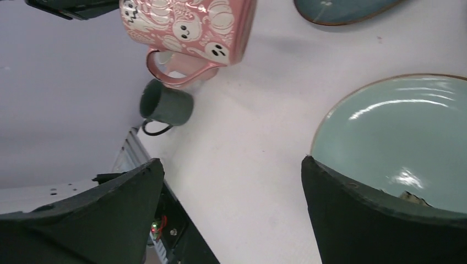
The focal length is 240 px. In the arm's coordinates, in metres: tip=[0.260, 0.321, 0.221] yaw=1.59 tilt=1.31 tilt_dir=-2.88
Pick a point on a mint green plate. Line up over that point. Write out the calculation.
Mint green plate: pixel (391, 135)
Spot straight below the gripper: (342, 188)
Gap right in the picture ≈ 0.065 m
Gap up in the picture ≈ 0.054 m
Picture right, in the arm's axes = (cos(yaw), sin(yaw)) = (cos(1.59), sin(1.59)) = (-0.019, 1.000)
Picture up, in the arm's axes = (-sin(yaw), cos(yaw)) = (-1.000, -0.019)
Move = gap right × picture right + gap up × picture up = 0.065 × (-0.019, 1.000) + 0.054 × (-1.000, -0.019) = (-0.055, 0.064) m
New position = tip + move = (0.260, 0.321) + (-0.055, 0.064) = (0.205, 0.385) m
Distance to move = √((-0.055)² + 0.064²) = 0.084 m
Lined up already (within 0.02 m)? 0.084 ≥ 0.02, so no
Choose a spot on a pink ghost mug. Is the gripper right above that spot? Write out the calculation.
Pink ghost mug: pixel (200, 28)
Spot straight below the gripper: (342, 188)
Gap right in the picture ≈ -0.040 m
Gap up in the picture ≈ 0.132 m
Picture right, in the arm's axes = (cos(yaw), sin(yaw)) = (cos(1.59), sin(1.59)) = (-0.019, 1.000)
Picture up, in the arm's axes = (-sin(yaw), cos(yaw)) = (-1.000, -0.019)
Move = gap right × picture right + gap up × picture up = -0.040 × (-0.019, 1.000) + 0.132 × (-1.000, -0.019) = (-0.131, -0.043) m
New position = tip + move = (0.260, 0.321) + (-0.131, -0.043) = (0.129, 0.278) m
Distance to move = √((-0.131)² + (-0.043)²) = 0.138 m
Lined up (within 0.02 m)? 0.138 ≥ 0.02, so no
